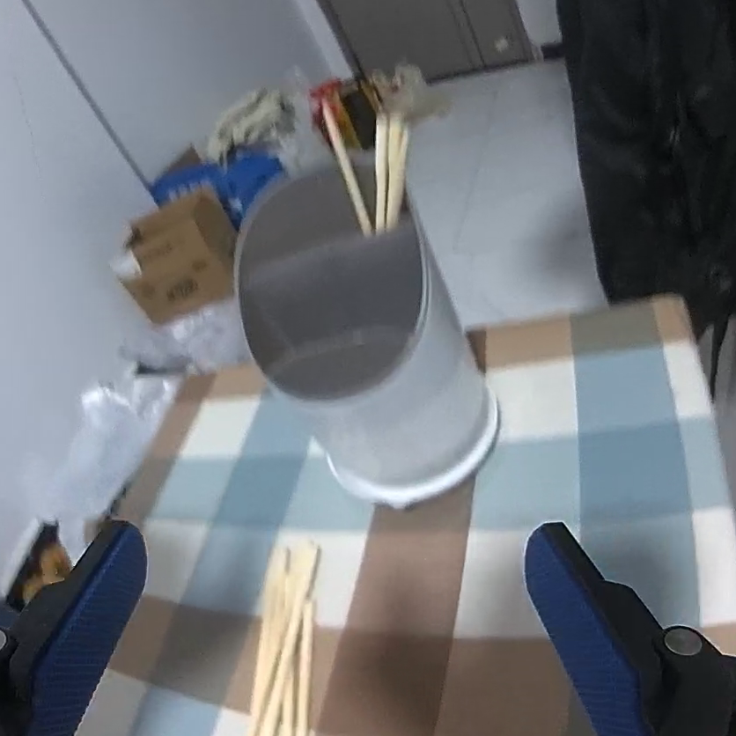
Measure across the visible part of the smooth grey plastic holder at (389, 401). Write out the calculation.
True size ~ 19.8 cm
Edge pixels: (288, 180), (425, 498)
Apparent size = sqrt((425 - 288)**2 + (498 - 180)**2) = 346 px
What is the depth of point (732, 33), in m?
0.236
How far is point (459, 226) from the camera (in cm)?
127.9
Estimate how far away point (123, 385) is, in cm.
118.7
